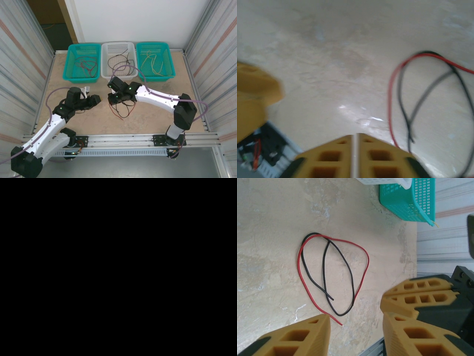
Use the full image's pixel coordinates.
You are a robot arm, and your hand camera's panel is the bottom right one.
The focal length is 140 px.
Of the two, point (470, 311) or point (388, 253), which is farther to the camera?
point (388, 253)

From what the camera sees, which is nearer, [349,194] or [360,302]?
[349,194]

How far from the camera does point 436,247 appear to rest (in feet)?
2.347

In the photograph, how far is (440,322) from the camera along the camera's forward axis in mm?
111

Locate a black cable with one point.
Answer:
(323, 267)

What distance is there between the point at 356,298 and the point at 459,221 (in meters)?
0.646

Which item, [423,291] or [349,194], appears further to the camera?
[349,194]

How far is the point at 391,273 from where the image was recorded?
0.481 meters

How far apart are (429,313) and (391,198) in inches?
13.84

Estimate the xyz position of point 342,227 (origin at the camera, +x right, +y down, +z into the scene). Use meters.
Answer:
(-0.024, -0.079, 0.298)

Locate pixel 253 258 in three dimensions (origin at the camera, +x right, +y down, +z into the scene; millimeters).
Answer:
(-123, -9, 175)

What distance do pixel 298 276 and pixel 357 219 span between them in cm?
19.4

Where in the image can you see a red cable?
(299, 267)

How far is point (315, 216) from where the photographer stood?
0.808 ft

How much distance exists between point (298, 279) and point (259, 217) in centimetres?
9.7

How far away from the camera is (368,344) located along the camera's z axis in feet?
1.225

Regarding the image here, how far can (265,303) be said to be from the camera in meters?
0.185

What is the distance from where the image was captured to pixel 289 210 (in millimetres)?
211

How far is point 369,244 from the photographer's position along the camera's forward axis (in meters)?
0.374
